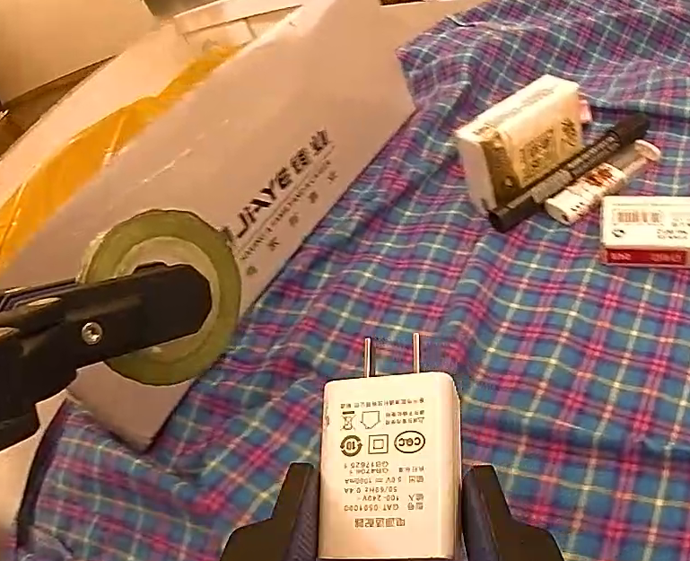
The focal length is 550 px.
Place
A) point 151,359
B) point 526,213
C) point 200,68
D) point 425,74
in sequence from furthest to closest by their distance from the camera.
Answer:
point 200,68
point 425,74
point 526,213
point 151,359

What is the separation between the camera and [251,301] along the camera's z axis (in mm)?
312

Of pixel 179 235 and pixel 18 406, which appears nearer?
pixel 18 406

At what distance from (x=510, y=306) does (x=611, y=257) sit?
0.054 metres

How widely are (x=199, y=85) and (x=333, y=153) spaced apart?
0.361 feet

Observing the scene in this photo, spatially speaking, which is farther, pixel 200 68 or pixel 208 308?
pixel 200 68

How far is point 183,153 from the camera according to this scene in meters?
0.251

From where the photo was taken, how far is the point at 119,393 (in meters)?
0.248

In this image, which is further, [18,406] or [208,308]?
[208,308]

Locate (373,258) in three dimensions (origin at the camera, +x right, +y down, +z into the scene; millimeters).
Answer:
(16, -12, 305)

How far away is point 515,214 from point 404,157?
105 millimetres

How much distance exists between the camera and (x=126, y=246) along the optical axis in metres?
0.139

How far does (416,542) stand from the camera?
101 mm

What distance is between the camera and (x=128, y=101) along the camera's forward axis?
17.66 inches

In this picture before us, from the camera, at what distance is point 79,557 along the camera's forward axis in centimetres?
23.3

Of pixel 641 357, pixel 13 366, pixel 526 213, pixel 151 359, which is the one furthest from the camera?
pixel 526 213

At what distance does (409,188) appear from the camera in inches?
12.84

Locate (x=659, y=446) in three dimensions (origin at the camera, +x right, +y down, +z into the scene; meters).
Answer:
(0.117, 0.060, 0.175)

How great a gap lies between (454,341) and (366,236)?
10.4 cm

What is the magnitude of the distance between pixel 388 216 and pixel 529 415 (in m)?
0.158

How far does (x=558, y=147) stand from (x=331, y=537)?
248 millimetres

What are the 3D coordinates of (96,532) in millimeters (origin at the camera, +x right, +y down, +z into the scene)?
(-129, 123, 238)

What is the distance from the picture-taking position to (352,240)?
1.046 ft
